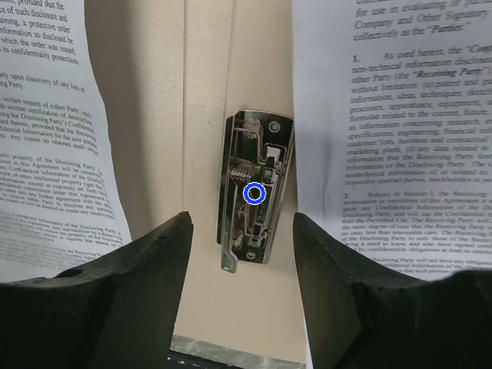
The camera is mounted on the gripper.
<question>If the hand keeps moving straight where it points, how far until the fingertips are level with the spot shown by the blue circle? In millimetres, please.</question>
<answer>22</answer>
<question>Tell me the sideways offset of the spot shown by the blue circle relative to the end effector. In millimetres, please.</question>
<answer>right by 6</answer>
